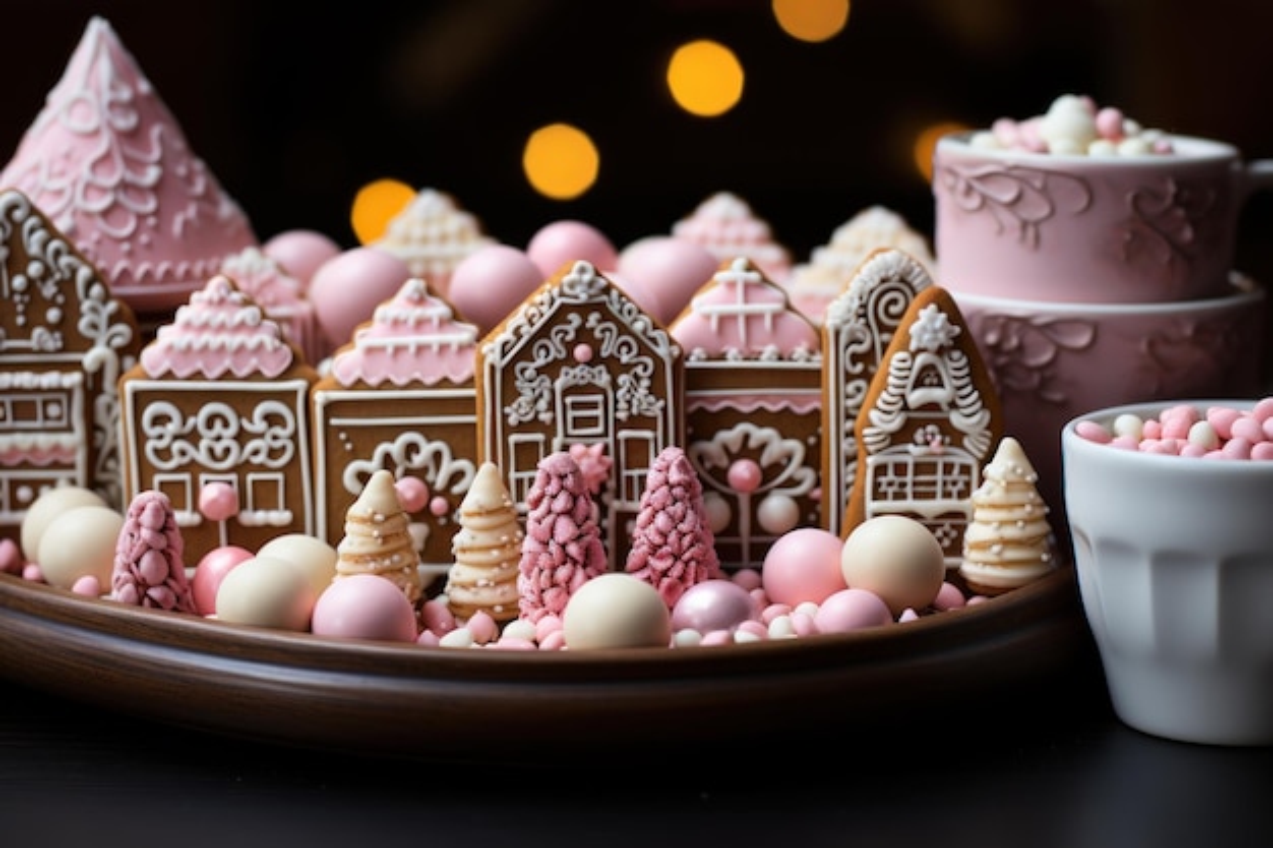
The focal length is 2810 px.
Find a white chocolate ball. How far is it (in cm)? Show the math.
Pixel: (615, 615)
Endpoints: (562, 615), (670, 613)
Apparent size = √((670 - 562)² + (615 - 613)²) = 108 px
Real size ≈ 2.6 cm
Distance = focal length × real size / apparent size = 2810 × 2.6 / 108 = 67.6 cm
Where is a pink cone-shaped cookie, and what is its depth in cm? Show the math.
Pixel: (558, 539)
Endpoints: (550, 613), (566, 452)
Apparent size = √((566 - 550)² + (613 - 452)²) = 162 px
Real size ≈ 4.1 cm
Distance = focal length × real size / apparent size = 2810 × 4.1 / 162 = 71.1 cm
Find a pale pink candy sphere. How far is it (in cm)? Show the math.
Pixel: (352, 291)
Endpoints: (320, 324), (391, 255)
Apparent size = √((391 - 320)² + (324 - 255)²) = 99 px
Real size ≈ 2.9 cm
Distance = focal length × real size / apparent size = 2810 × 2.9 / 99 = 82.3 cm
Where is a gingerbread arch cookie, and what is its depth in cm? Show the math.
Pixel: (859, 360)
Endpoints: (824, 525), (887, 249)
Apparent size = √((887 - 824)² + (525 - 249)²) = 283 px
Real size ≈ 7.6 cm
Distance = focal length × real size / apparent size = 2810 × 7.6 / 283 = 75.5 cm
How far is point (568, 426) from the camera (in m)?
0.743
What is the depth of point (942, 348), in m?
0.732
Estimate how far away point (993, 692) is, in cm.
67.8
